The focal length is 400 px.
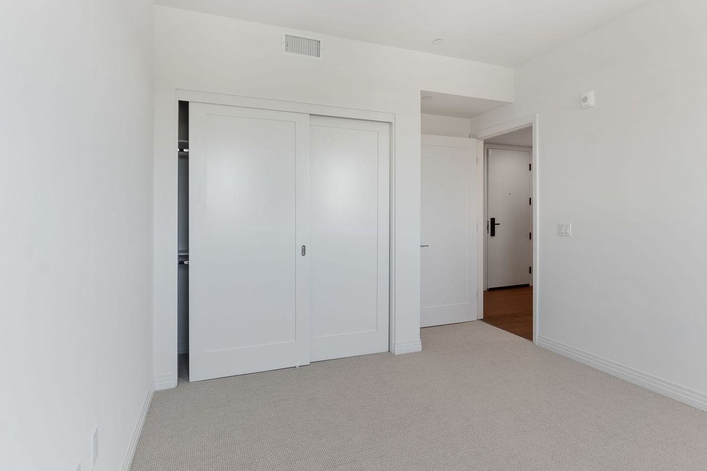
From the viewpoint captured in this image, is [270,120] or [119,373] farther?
[270,120]

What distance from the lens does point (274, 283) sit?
127 inches

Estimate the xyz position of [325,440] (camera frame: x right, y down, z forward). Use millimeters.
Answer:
(-148, 1120, 2203)

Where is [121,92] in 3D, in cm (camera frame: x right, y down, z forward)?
(-108, -67, 191)

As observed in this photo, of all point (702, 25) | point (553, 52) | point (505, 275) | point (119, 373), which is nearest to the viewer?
point (119, 373)

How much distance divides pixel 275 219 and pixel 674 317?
2.94 m

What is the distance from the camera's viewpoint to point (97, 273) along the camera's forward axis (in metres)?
1.52

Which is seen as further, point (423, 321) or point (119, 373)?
point (423, 321)

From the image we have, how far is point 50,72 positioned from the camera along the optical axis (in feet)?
3.65

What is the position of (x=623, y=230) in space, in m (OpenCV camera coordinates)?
(2.06, -0.04, 2.98)

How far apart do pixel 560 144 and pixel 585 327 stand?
5.26 feet

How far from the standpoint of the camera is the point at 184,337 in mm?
3643

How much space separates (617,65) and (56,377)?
12.5 ft

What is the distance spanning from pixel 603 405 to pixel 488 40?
2953 mm

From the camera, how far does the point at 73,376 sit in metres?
1.26

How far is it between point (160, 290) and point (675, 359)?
11.8ft

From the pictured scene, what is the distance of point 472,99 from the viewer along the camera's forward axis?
3.98m

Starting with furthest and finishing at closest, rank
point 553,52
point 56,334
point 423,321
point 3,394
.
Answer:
point 423,321
point 553,52
point 56,334
point 3,394

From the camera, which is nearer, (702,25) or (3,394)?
(3,394)

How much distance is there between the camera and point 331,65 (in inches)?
132

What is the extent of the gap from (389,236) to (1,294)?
298 centimetres

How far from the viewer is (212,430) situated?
2319mm

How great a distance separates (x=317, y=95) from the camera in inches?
130
